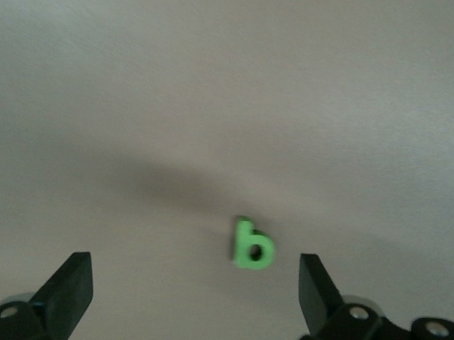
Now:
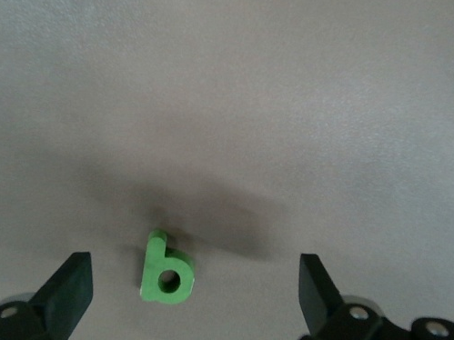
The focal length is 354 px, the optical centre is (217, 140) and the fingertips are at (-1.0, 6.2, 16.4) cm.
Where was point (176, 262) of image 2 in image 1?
[259, 238]
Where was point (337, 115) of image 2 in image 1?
[367, 122]
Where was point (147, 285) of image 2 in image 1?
[239, 255]
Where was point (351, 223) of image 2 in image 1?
[386, 200]
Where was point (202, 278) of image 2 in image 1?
[280, 249]
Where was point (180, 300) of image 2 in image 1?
[265, 266]
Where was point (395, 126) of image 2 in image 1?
[411, 126]
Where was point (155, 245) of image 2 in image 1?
[243, 227]
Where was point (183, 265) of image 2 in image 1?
[264, 240]
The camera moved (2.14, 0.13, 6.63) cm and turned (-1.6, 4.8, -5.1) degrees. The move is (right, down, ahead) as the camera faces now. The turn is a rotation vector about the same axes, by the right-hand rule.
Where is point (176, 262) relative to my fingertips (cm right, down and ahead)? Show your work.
Match in image 1: (259, 238)
Lens distortion: small
With the camera's turn undone = (259, 238) rotated by (1.6, -4.8, 5.1) degrees = (221, 229)
Shift in x = 221 − 176 = 45 px
Pixels from centre = 221 − 217 = 4 px
Depth = (focal length × move right − pixels from centre × move ahead) / shift = (354 × 2.14 − 4 × 6.63) / 45 = (757.56 − 26.52) / 45 = 731.04 / 45 = 16.2 cm
Right of the camera = (x − centre x) × depth / focal length = (176 − 217) × 16.2 / 354 = -1.9 cm
Down from the camera = (y − centre y) × depth / focal length = (262 − 140) × 16.2 / 354 = 5.6 cm
Offset = (right, down, depth) − fingertips = (-1.9, 5.6, 16.2) − (-1.0, 6.2, 16.4) = (-0.9, -0.6, -0.2) cm
Would the fingertips close on that exact spot? yes
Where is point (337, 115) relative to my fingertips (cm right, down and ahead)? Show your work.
Match in image 1: (367, 122)
Lens distortion: small, but there's too little parallax to triangulate reliably
Depth ≈ 16.0 cm
Right of the camera = (x − centre x) × depth / focal length = (337 − 217) × 16.0 / 354 = 5.4 cm
Down from the camera = (y − centre y) × depth / focal length = (115 − 140) × 16.0 / 354 = -1.1 cm
Offset = (right, down, depth) − fingertips = (5.4, -1.1, 16.0) − (-1.0, 6.2, 16.4) = (6.4, -7.3, -0.4) cm
Would the fingertips close on that exact spot? no
